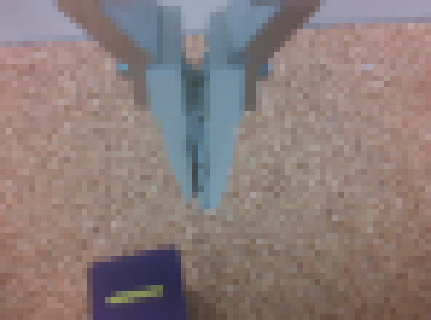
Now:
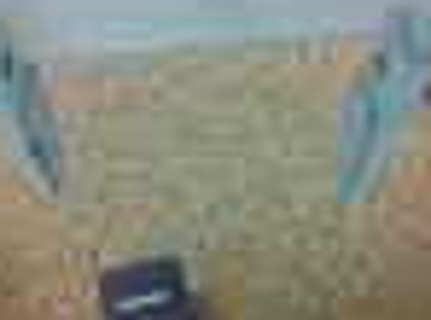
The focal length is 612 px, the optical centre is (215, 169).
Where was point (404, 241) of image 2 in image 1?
[422, 239]
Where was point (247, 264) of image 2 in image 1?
[250, 260]
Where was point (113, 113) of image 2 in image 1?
[113, 98]
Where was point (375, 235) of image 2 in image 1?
[390, 232]
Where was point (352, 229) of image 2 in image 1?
[365, 225]
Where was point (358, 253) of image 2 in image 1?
[372, 251]
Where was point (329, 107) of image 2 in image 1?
[342, 96]
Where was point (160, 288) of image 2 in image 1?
[154, 282]
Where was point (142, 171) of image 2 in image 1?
[141, 159]
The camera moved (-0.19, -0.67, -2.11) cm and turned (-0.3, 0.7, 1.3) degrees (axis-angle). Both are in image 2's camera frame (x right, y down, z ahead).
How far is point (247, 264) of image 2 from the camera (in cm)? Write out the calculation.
In image 1: (250, 260)
Lens distortion: small
With the camera's turn undone = (250, 260) rotated by (0.3, -0.7, -1.3) degrees = (244, 256)
Disparity in y = 256 - 264 = -8 px, too small to triangulate
Depth ~ 28.8 cm
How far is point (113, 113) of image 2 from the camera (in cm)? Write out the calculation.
In image 1: (113, 98)
Lens distortion: small
With the camera's turn undone = (113, 98) rotated by (0.3, -0.7, -1.3) degrees = (104, 97)
Disparity in y = 97 - 113 = -16 px
Pixels from centre = 97 - 169 = -72 px
Depth = (focal length * move down - pixels from centre * move ahead) / disparity = (612 * (-0.67) - (-72) * (-2.11)) / (-16) = (-410.04 - 151.92) / (-16) = -561.96 / (-16) = 35.1 cm
